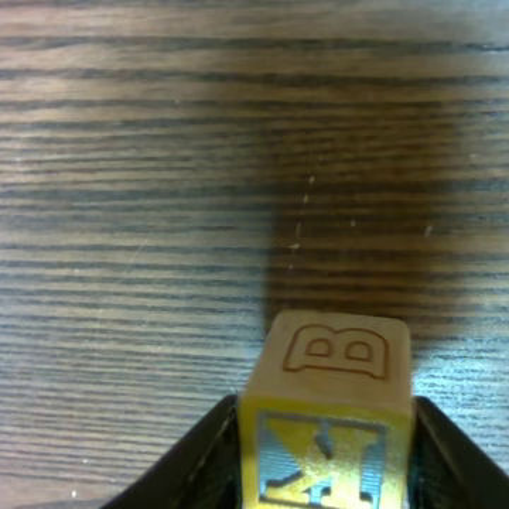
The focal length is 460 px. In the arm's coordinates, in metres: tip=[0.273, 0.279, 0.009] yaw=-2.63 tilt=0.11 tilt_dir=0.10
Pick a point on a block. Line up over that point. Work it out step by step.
Block: pixel (325, 398)
Going straight down, the gripper lands at: (322, 421)
Gap right in the picture ≈ 0.001 m
Gap up in the picture ≈ 0.014 m
Picture right, in the arm's axes = (cos(yaw), sin(yaw)) = (cos(-2.63), sin(-2.63)) = (-0.872, -0.490)
Picture up, in the arm's axes = (-sin(yaw), cos(yaw)) = (0.490, -0.872)
Move = gap right × picture right + gap up × picture up = 0.001 × (-0.872, -0.490) + 0.014 × (0.490, -0.872) = (0.006, -0.013) m
Target = tip + move = (0.273, 0.279) + (0.006, -0.013) = (0.279, 0.266) m
Distance to move = √(0.006² + (-0.013)²) = 0.014 m
Lined up before the move (within 0.02 m)? 0.014 < 0.02, so yes
